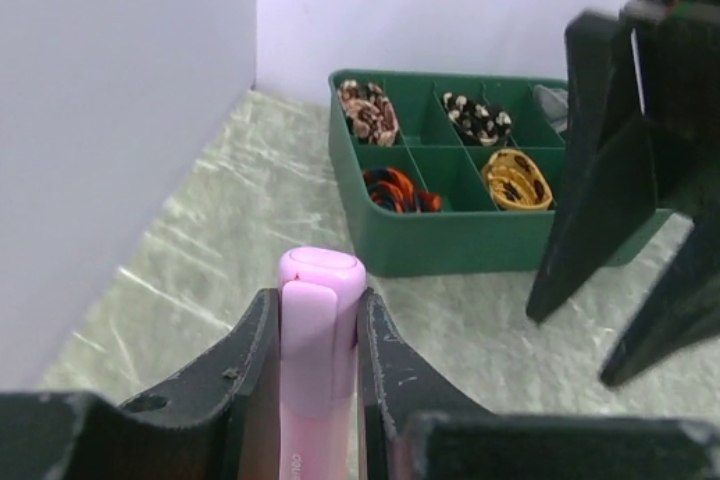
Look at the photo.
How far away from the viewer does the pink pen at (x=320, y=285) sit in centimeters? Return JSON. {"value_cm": 12.6}
